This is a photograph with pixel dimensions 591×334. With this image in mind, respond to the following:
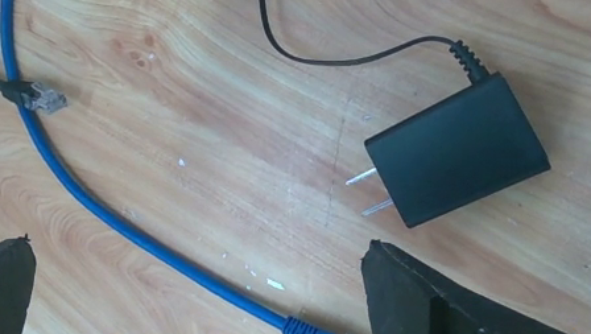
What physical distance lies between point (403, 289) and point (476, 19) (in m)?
0.127

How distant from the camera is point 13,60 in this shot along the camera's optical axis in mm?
289

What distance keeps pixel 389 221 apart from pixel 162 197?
0.351ft

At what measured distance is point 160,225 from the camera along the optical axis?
26.9cm

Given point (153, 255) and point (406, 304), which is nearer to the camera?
point (406, 304)

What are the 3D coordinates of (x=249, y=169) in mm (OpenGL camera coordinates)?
(-21, -1, -249)

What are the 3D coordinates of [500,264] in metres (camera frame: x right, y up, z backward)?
(0.073, -0.036, -0.217)

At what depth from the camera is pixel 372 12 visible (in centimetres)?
22.2

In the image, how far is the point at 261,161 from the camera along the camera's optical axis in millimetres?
246

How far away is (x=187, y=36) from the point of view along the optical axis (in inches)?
9.91

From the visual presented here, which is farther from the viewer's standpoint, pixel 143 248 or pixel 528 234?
pixel 143 248

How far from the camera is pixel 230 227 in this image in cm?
25.5

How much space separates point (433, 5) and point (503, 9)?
23 mm

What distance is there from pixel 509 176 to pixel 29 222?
0.246 meters

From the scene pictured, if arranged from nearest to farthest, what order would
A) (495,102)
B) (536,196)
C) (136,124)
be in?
1. (495,102)
2. (536,196)
3. (136,124)

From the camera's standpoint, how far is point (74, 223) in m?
0.290

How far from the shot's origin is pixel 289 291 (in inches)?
9.78

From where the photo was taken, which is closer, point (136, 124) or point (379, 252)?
point (379, 252)

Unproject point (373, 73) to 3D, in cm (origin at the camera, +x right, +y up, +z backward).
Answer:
(2.9, 3.6, -22.5)

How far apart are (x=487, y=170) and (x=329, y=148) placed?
6.6cm

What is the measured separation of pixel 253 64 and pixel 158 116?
54 millimetres

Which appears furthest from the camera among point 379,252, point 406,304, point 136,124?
point 136,124

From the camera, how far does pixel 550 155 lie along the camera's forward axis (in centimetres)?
20.7
